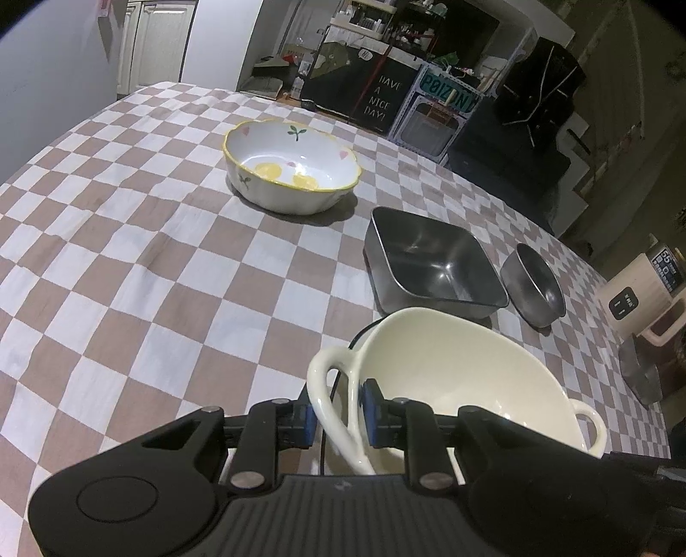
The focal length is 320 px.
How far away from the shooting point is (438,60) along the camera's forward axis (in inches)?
57.41

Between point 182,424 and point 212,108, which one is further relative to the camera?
point 212,108

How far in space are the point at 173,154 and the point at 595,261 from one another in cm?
336.5

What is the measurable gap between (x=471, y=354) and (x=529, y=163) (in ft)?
6.900

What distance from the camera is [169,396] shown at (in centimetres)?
16.8

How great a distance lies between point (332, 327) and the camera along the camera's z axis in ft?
0.793

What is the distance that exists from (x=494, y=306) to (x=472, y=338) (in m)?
0.072

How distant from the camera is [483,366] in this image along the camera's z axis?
21.5 centimetres

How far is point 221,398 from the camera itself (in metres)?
0.181

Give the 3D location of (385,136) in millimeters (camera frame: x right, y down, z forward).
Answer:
(282, -1138, 1842)

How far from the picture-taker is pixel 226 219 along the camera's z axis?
0.865ft

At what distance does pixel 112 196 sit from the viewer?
230 millimetres

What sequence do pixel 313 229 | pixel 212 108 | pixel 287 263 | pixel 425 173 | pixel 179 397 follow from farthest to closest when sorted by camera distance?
pixel 425 173 > pixel 212 108 > pixel 313 229 > pixel 287 263 > pixel 179 397

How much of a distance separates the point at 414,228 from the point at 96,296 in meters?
0.286

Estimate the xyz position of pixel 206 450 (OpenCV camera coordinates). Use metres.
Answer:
(-0.035, 0.036, 0.073)

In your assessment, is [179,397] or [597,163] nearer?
[179,397]

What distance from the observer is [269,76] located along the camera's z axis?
171.0 centimetres

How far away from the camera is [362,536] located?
4.5 centimetres

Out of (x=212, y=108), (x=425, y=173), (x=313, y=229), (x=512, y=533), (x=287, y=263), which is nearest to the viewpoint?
(x=512, y=533)

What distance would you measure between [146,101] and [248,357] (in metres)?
0.452

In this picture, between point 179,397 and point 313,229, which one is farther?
point 313,229

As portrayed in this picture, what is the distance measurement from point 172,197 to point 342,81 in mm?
1889

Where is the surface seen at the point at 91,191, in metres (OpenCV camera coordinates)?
(-0.242, -0.117, 0.223)
